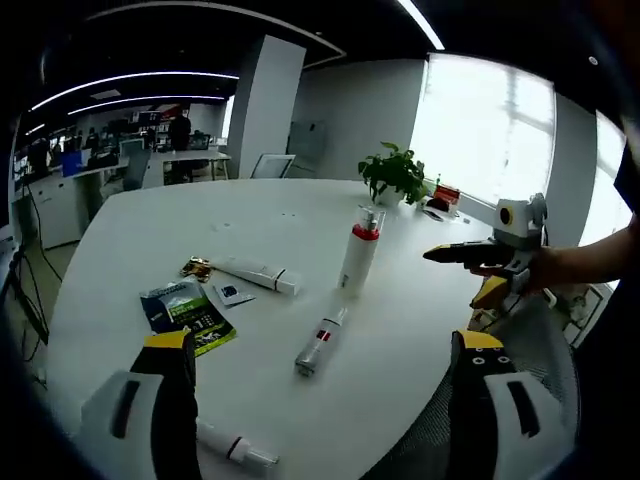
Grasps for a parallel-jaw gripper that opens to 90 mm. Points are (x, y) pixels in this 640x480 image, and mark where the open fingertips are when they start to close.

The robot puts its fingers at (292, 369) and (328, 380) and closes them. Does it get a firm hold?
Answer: No

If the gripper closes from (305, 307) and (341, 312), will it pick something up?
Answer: No

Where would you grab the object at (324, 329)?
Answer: [[307, 334], [339, 348]]

